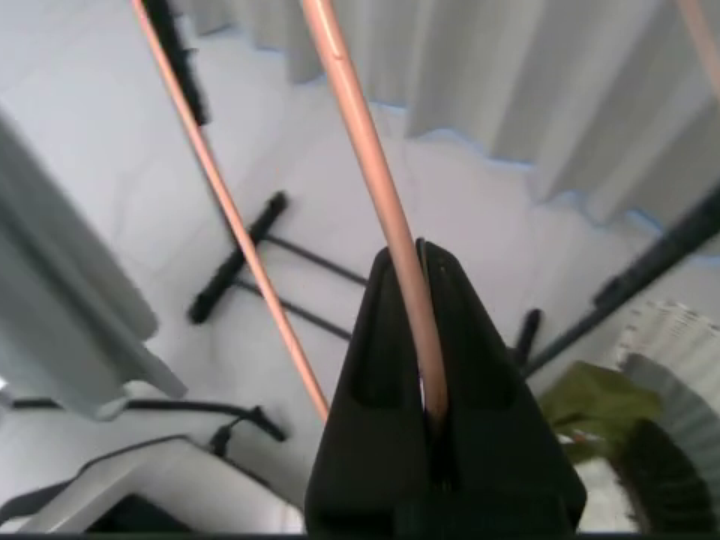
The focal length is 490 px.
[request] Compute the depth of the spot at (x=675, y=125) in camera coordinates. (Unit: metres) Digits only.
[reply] 1.01
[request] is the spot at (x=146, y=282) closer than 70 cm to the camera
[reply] No
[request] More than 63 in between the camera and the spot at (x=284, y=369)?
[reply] No
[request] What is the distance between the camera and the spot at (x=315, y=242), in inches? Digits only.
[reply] 51
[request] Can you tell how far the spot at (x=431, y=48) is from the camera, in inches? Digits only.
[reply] 48
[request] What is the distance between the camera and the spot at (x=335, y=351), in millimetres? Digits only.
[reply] 1150
